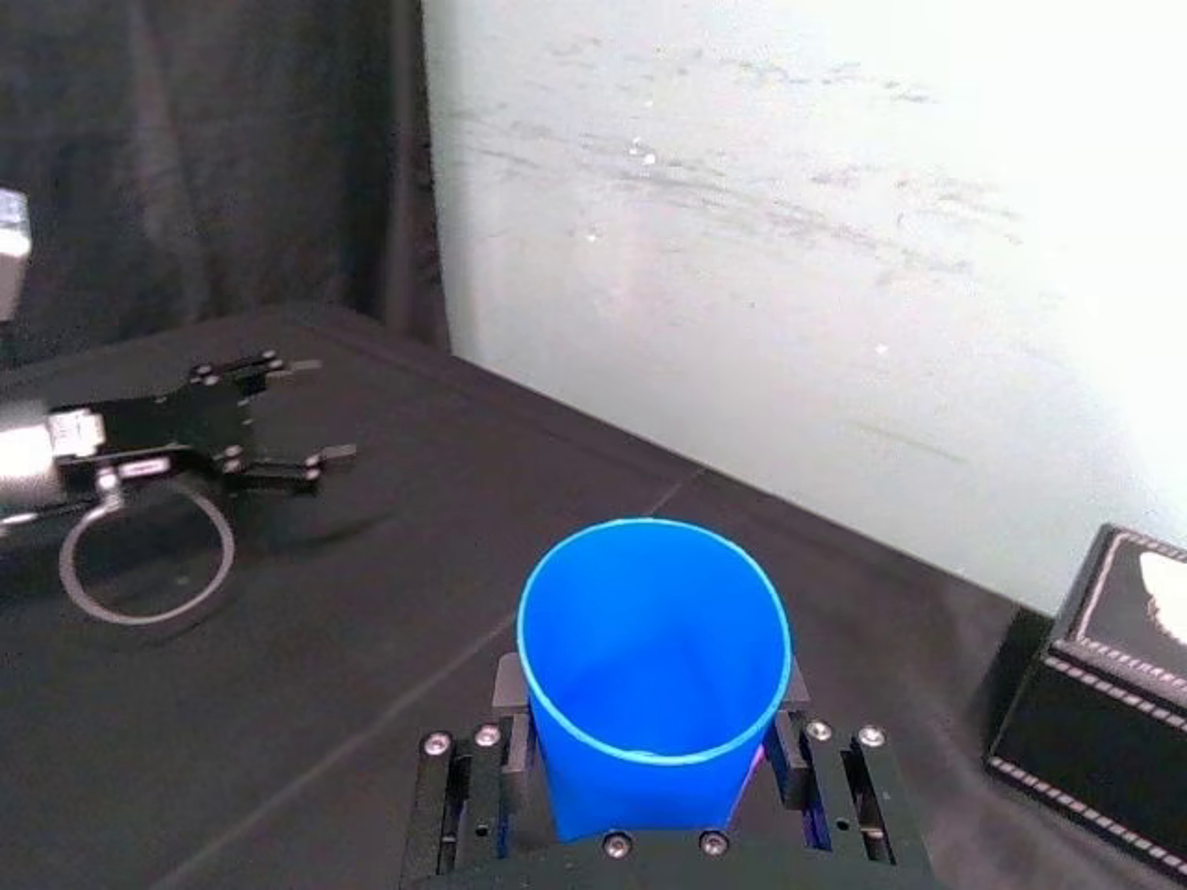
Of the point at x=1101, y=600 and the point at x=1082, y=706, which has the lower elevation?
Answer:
point at x=1082, y=706
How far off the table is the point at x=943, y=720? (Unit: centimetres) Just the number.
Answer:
0.0
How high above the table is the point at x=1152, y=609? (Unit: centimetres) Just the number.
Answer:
9.6
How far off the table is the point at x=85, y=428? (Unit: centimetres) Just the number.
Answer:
11.8
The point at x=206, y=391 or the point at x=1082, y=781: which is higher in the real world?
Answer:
point at x=206, y=391
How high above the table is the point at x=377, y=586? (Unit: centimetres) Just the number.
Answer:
0.0
